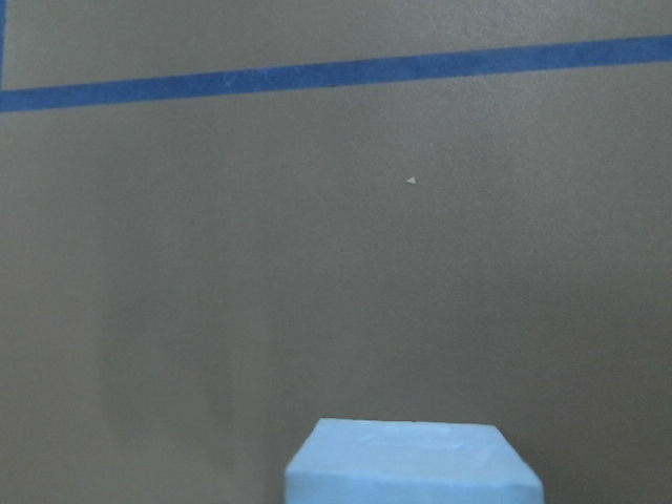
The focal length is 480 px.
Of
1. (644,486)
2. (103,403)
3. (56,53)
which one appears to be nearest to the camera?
(644,486)

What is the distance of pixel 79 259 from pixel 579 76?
20.8 cm

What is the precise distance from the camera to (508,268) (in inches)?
6.93

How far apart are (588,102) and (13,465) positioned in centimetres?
26.4

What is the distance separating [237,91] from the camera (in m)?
0.197

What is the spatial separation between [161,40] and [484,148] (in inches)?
5.55

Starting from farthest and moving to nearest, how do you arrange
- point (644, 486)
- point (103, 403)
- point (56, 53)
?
point (56, 53) > point (103, 403) > point (644, 486)

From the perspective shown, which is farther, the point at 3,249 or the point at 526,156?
the point at 3,249

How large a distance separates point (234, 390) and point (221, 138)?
3.92 inches

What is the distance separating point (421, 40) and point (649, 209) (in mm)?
105

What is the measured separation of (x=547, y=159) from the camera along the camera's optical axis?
0.178m

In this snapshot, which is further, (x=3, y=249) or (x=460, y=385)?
(x=3, y=249)

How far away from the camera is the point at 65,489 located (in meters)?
0.189

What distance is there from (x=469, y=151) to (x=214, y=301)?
0.372 ft

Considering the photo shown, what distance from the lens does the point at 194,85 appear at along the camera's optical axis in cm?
20.0

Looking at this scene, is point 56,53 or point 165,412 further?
point 56,53

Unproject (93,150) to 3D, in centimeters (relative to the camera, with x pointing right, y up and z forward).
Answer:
(-10.1, 4.2, 20.3)

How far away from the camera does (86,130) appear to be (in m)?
0.204

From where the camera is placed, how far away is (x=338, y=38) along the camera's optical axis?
0.194 metres

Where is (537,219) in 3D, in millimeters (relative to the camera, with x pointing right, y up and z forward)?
(73, 11, 177)

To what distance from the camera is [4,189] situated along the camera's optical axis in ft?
0.676

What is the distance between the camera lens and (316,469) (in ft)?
0.397

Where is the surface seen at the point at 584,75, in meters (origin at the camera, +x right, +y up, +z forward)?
(0.092, 0.065, 0.180)
